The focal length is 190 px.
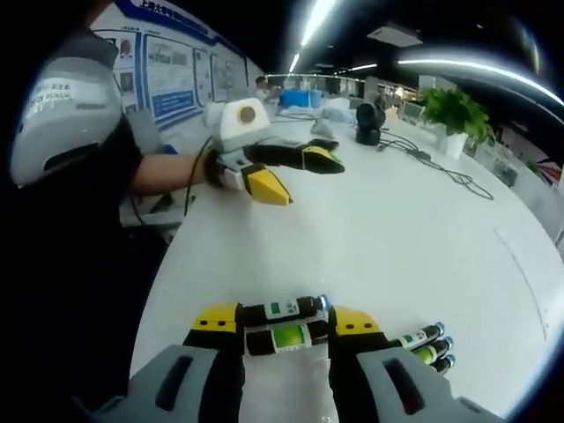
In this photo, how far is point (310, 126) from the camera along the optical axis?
70.9 cm

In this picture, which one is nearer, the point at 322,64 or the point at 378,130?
the point at 378,130

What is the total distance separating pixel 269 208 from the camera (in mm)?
266

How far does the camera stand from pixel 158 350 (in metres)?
0.103

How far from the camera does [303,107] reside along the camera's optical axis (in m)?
1.271

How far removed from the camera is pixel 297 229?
9.13 inches

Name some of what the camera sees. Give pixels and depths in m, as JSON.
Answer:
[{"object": "white table", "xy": [397, 229], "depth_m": 0.228}]

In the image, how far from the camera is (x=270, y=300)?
15.7cm

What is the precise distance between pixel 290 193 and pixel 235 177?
127mm

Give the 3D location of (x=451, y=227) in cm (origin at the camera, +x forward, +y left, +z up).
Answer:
(22.6, -26.7, -1.7)

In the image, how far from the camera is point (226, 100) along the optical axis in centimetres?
330.5

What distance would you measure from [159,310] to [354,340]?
0.179 m

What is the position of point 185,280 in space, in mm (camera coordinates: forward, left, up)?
(169, 113, -67)

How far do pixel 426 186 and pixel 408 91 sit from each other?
614.5 centimetres

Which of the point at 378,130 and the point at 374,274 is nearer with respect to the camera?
the point at 374,274

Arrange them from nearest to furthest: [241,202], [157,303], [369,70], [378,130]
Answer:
[157,303], [241,202], [378,130], [369,70]

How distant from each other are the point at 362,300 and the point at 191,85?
3077 millimetres

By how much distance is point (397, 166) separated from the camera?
0.402 meters
